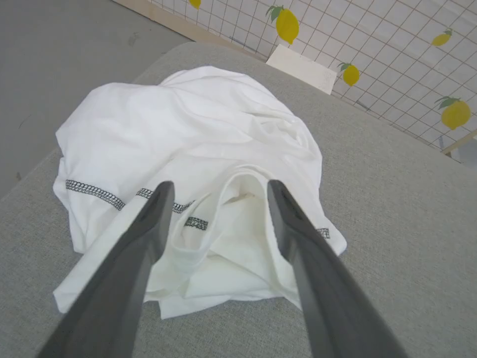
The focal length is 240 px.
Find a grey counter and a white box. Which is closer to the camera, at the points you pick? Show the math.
Grey counter: pixel (416, 239), depth ≈ 25.9 cm
White box: pixel (303, 69), depth ≈ 77.6 cm
Depths: 25.9 < 77.6
Closer: grey counter
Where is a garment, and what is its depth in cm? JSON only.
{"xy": [192, 129], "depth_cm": 24.7}
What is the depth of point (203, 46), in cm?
41.1
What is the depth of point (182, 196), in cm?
18.8
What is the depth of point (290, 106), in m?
0.339
